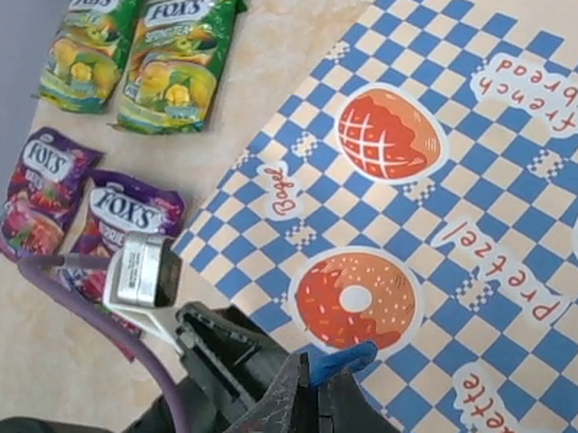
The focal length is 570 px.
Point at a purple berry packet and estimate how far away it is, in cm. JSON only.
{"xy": [37, 214], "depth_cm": 63.4}
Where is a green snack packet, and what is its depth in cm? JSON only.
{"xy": [89, 51], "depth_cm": 63.1}
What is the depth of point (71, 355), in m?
0.60
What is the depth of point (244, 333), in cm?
28.1
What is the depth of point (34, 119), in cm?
72.4
